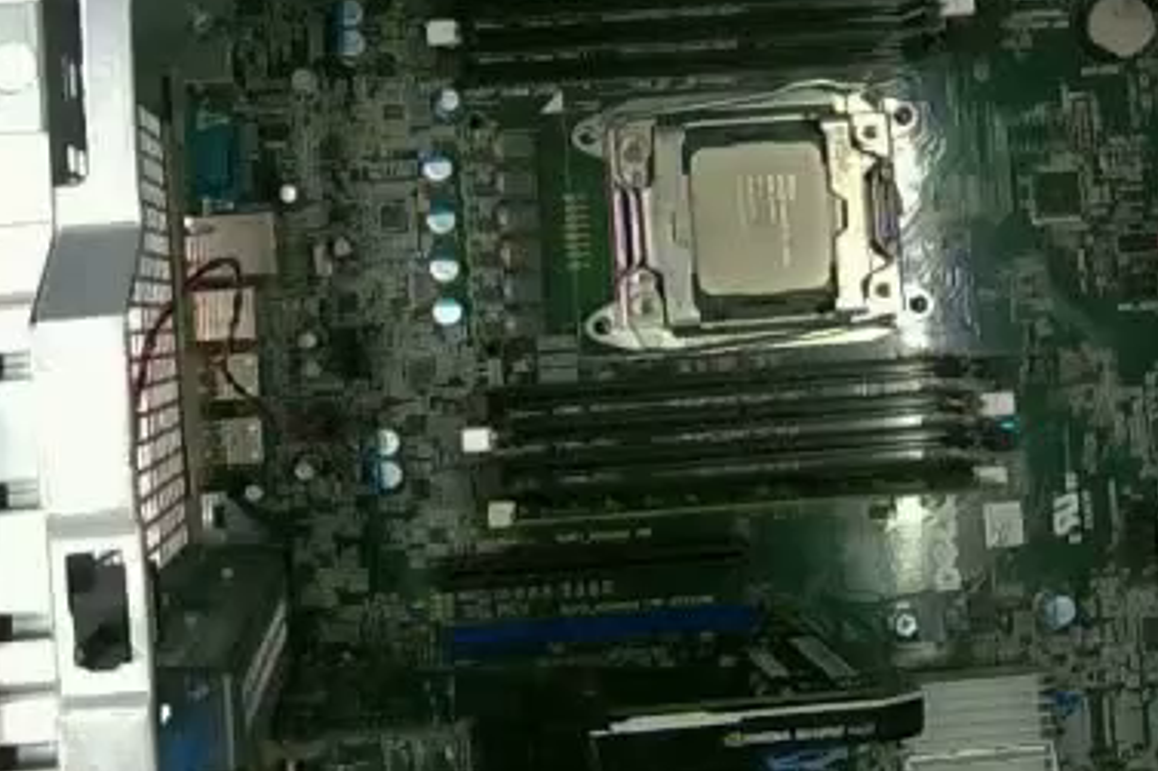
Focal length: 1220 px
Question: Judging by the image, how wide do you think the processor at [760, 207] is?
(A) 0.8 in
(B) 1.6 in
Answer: B

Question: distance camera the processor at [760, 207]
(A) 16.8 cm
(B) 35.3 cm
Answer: B

